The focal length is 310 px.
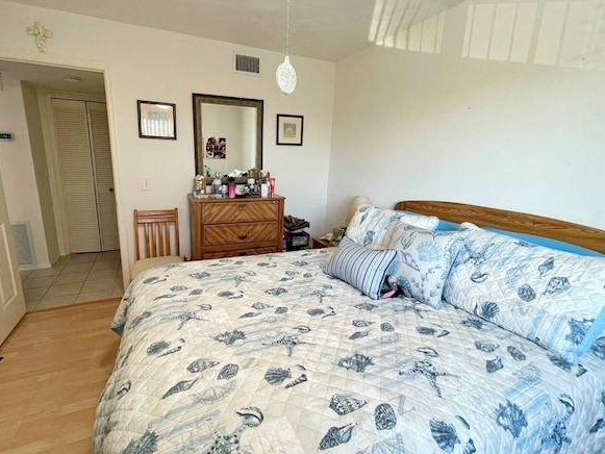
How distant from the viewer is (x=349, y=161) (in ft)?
11.1

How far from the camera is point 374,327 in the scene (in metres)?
1.33

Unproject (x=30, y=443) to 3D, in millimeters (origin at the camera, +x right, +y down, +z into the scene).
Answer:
(-1349, 1072, 1475)

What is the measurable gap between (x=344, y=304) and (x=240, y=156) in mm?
2282

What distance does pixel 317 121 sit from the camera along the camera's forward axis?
143 inches

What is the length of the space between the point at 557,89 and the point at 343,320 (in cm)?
165

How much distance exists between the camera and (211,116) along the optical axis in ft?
10.2

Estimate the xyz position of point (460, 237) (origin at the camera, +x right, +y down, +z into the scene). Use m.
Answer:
(0.83, 0.06, 1.62)

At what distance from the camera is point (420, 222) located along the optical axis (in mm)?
2023

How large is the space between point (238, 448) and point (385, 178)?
2484 millimetres

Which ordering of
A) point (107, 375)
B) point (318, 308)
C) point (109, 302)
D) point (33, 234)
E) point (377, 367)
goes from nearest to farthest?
1. point (377, 367)
2. point (318, 308)
3. point (107, 375)
4. point (109, 302)
5. point (33, 234)

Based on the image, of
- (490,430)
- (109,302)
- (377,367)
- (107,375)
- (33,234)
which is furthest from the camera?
(33,234)

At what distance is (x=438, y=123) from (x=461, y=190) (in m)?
0.54

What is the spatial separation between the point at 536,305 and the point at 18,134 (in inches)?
187

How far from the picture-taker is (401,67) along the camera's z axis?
8.53 feet

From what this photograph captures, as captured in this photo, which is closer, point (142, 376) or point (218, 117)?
point (142, 376)

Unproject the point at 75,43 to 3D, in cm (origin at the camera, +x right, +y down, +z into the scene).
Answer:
(-188, -152, 250)

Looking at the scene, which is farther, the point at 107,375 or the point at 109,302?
the point at 109,302

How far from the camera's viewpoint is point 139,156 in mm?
2901

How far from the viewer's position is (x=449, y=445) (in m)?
0.82

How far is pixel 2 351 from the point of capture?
2.12 meters

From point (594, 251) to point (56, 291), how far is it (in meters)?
4.23
